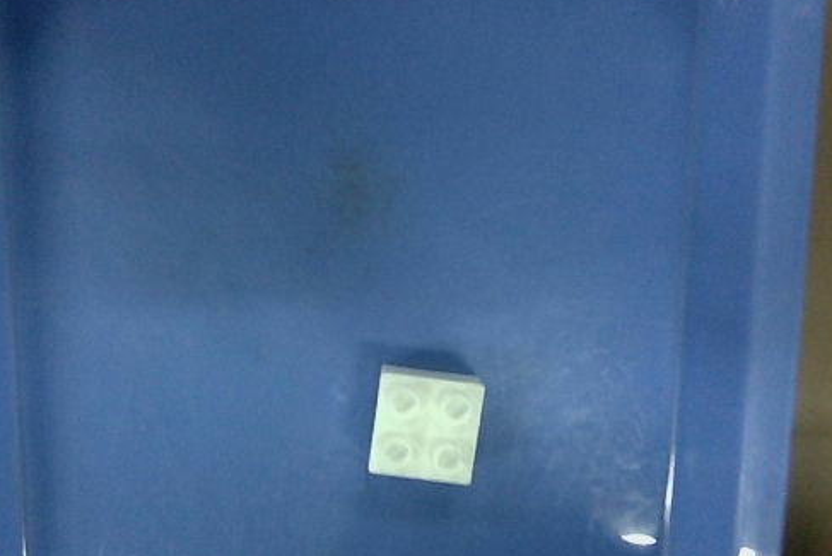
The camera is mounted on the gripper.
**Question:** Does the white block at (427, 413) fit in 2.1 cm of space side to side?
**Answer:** No.

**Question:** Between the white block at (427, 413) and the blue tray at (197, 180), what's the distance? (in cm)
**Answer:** Somewhere around 10.6 cm.

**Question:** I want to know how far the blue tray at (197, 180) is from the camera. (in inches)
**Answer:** Approximately 10.2 in.

